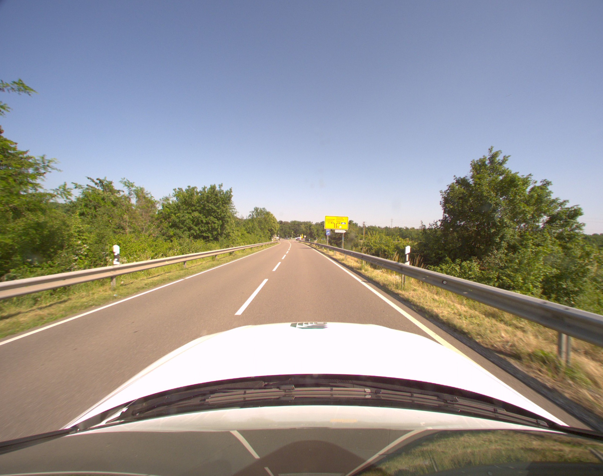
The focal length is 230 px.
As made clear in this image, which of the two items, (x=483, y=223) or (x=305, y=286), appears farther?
(x=483, y=223)

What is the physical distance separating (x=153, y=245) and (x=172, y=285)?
22.1 ft

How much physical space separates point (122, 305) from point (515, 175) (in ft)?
50.5

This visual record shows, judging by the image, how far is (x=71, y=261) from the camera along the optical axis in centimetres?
688

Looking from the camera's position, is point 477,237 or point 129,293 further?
point 477,237

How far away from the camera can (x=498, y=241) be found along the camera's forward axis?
947 centimetres

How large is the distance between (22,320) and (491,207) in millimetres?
14009

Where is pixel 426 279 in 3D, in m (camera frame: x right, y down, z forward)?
(2.76, 0.98, 5.16)

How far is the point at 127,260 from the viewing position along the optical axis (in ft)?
33.8

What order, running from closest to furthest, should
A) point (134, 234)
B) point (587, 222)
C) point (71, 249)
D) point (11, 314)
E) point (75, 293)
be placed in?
point (11, 314), point (75, 293), point (71, 249), point (587, 222), point (134, 234)

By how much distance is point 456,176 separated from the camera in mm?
11980

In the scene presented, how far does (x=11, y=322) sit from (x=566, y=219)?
17.5 metres

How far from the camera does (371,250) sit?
891 inches

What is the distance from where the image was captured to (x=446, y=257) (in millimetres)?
11602

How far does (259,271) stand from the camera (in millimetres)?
10357

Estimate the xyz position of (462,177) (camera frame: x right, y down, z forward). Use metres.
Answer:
(8.29, -3.08, 11.93)

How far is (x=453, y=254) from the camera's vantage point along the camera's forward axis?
1147cm

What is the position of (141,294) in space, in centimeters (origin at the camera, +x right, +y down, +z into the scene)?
(-466, 161, 639)

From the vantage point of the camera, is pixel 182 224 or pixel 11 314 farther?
pixel 182 224

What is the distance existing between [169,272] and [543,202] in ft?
53.4

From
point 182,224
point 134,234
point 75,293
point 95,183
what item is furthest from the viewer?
point 95,183

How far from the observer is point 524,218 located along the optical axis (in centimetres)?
1011

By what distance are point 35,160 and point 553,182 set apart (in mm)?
18298
